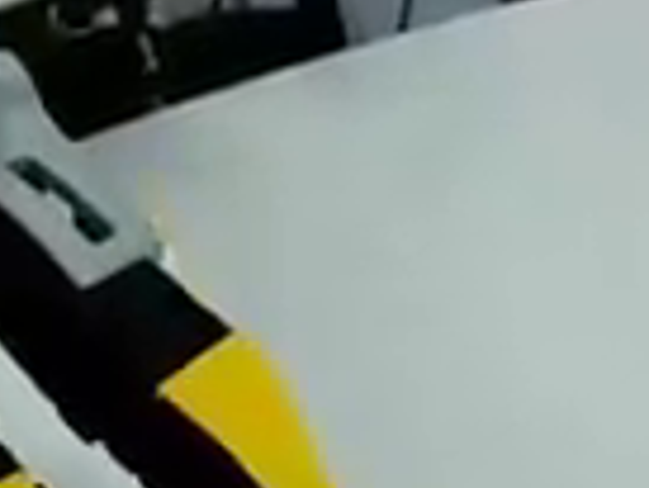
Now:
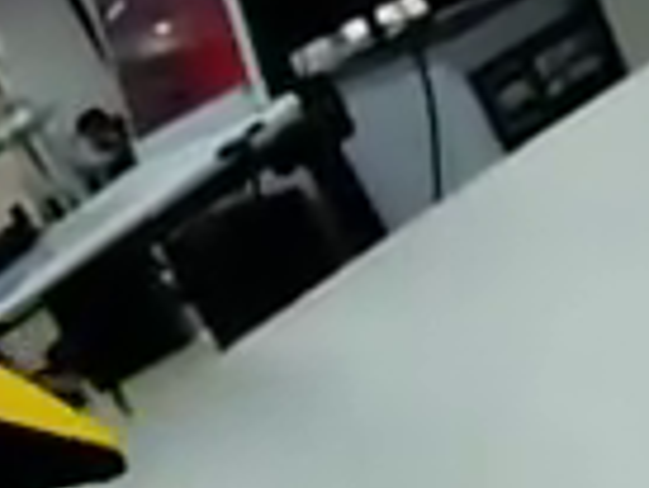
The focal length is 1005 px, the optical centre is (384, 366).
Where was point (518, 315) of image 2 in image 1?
[429, 144]
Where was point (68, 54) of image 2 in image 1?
out of view
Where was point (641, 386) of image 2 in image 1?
[512, 229]
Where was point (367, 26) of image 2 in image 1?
out of view
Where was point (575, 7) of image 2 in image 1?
out of view
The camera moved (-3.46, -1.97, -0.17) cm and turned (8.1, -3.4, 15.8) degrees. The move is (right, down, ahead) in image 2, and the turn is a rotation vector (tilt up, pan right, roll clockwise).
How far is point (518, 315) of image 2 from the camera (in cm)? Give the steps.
Same point in image 1: (429, 144)
Lens distortion: small
Without the rotation = (429, 144) rotated by (-8.1, 3.4, -15.8) degrees = (445, 275)
Parallax in x = 445 - 518 = -73 px
Pixels from centre = 445 - 384 = 61 px
Depth = (focal length × move right - pixels from centre × move ahead) / parallax = (1005 × (-3.46) - 61 × (-0.17)) / (-73) = (-3477.3 - (-10.37)) / (-73) = -3466.93 / (-73) = 47.5 cm
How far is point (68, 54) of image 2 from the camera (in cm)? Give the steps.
Same point in image 1: out of view, so can't triangulate
Depth ≈ 456.9 cm
